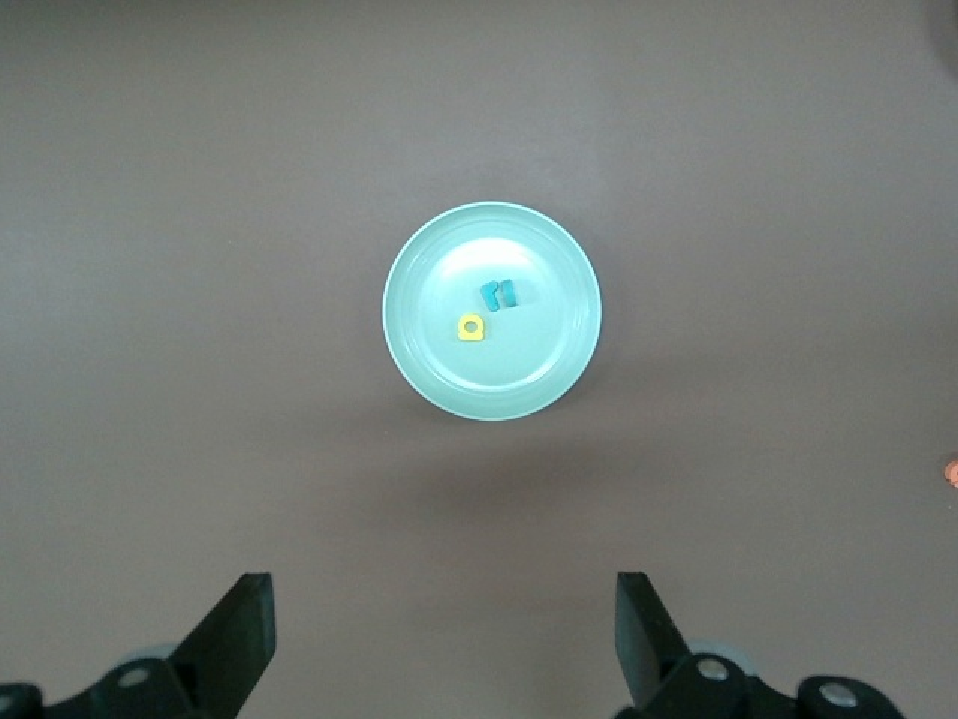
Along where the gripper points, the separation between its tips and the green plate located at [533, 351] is 39.0 cm.
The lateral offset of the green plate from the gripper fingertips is 5.7 cm to the right.
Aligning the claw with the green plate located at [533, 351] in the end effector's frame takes 5.7 cm to the right and 4.2 cm up.
